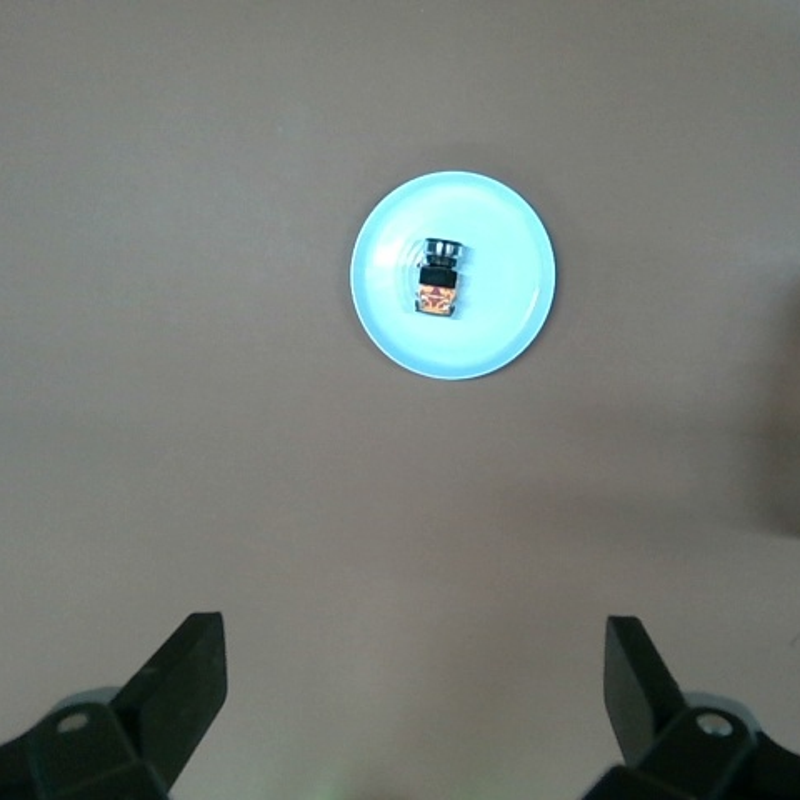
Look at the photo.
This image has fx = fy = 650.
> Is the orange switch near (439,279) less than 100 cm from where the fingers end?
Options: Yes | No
Yes
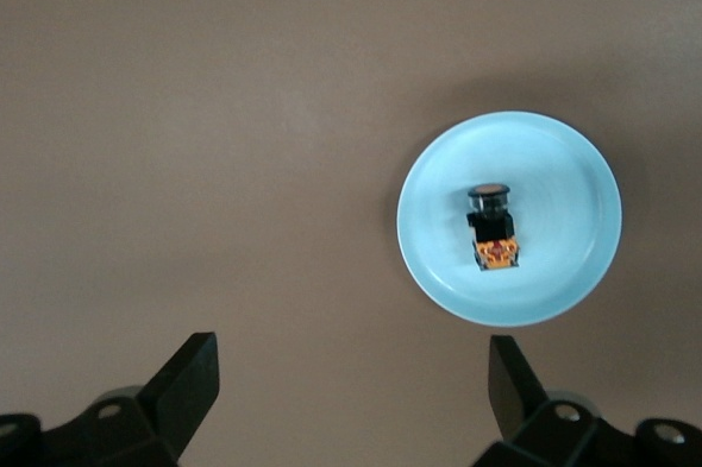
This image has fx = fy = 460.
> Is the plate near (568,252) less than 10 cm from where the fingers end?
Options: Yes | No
No
